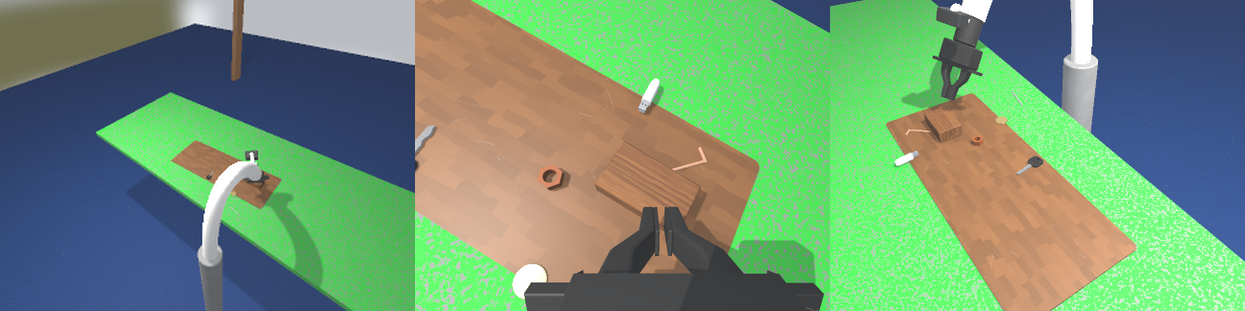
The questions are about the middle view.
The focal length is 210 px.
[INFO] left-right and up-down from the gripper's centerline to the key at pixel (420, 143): Left: 0.213m, then up: 0.042m.
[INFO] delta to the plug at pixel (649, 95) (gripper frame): Left: 0.006m, then up: 0.085m, then forward: 0.114m.
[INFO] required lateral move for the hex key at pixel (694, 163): Right.
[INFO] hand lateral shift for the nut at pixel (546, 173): Left: 0.101m.
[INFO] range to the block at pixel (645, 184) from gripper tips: 0.044m.
